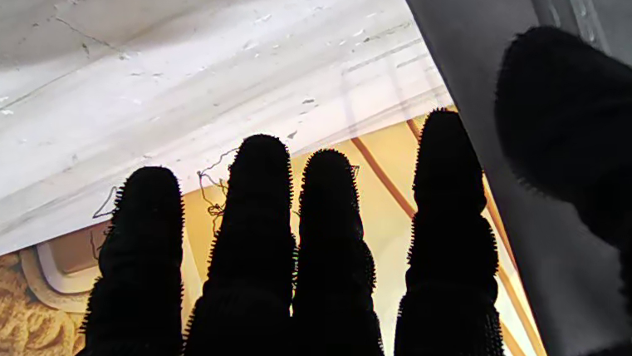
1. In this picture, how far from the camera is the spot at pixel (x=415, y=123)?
That's 62.3cm.
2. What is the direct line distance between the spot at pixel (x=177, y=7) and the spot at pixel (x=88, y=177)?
I get 19.7cm.
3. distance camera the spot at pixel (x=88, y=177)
About 32.0cm from the camera.
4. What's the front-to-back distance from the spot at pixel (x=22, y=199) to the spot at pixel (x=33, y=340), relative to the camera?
Around 11.8cm deeper.
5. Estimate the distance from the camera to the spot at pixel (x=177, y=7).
The camera is 16.7cm from the spot at pixel (x=177, y=7).
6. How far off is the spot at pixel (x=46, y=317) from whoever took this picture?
It's about 44.2cm away.
